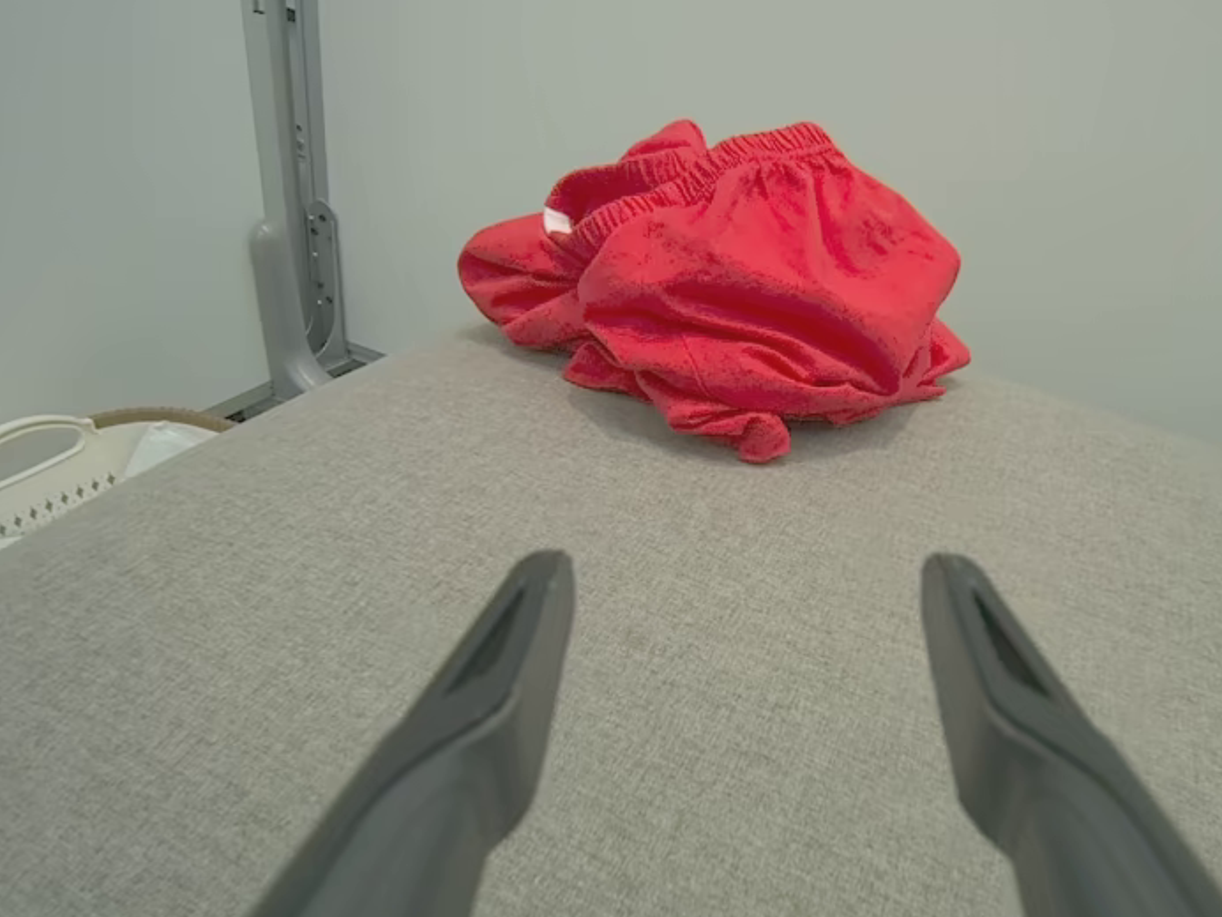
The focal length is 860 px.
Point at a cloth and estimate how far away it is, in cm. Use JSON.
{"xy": [756, 272], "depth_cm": 32.9}
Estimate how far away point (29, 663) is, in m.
0.23
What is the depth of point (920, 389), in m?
0.43
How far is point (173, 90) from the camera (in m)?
0.69
